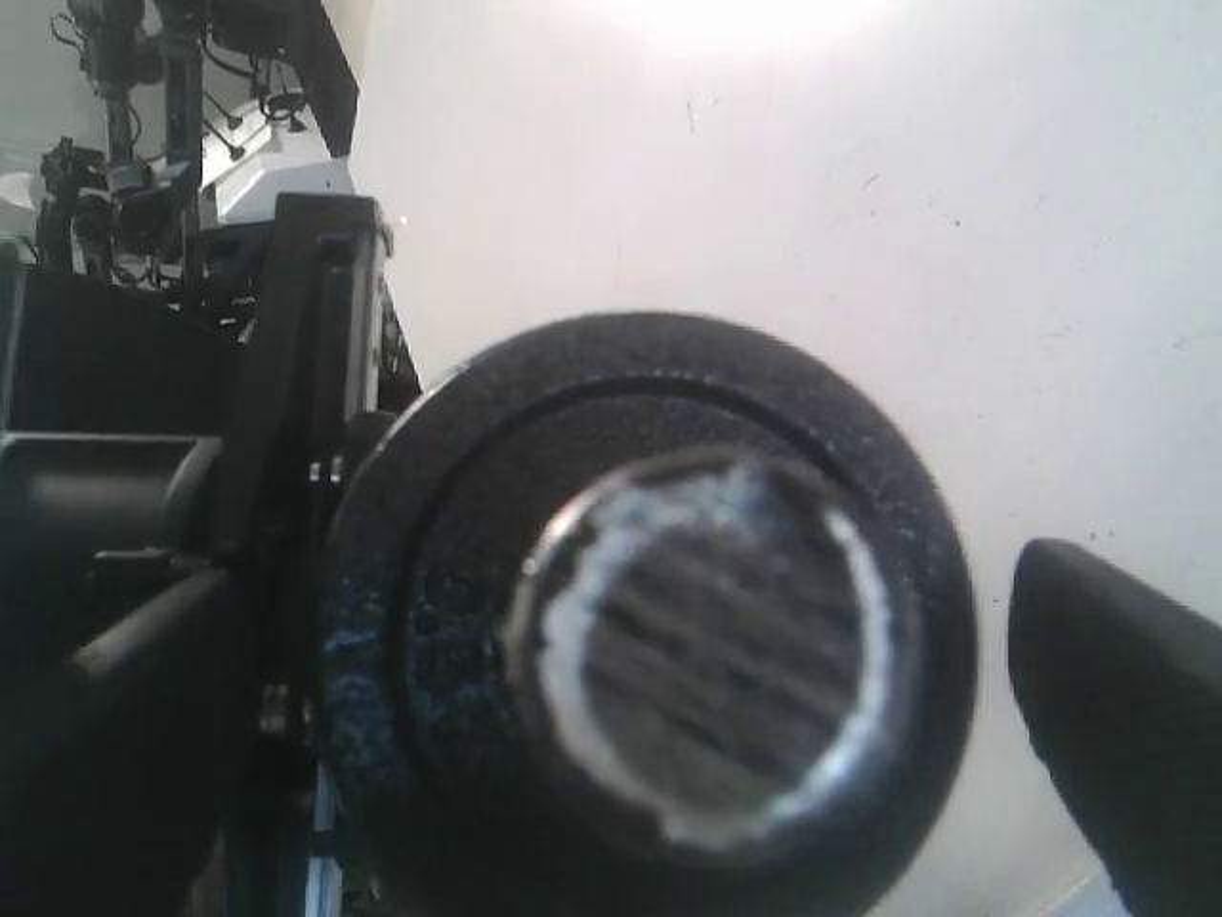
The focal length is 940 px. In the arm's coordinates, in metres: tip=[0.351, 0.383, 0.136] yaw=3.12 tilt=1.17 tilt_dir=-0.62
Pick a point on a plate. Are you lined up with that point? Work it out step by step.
Plate: at (421, 633)
Where the gripper would land if lowered vertically: (1184, 657)
Gap right in the image ~ 0.013 m (as if seen from straight overhead; perspective puts the point's pixel left of the landing spot)
Gap up in the image ~ 0.005 m
Image right, in the arm's axes = (cos(yaw), sin(yaw)) = (cos(3.12), sin(3.12)) = (-1.000, 0.022)
Image up, in the arm's axes = (-sin(yaw), cos(yaw)) = (-0.022, -1.000)
Move = gap right * image right + gap up * image up = 0.013 * (-1.000, 0.022) + 0.005 * (-0.022, -1.000) = (-0.013, -0.005) m
New position = tip + move = (0.351, 0.383) + (-0.013, -0.005) = (0.338, 0.378) m
Distance to move = sqrt((-0.013)**2 + (-0.005)**2) = 0.014 m
Lined up (within 0.02 m)? 0.014 < 0.02, so yes
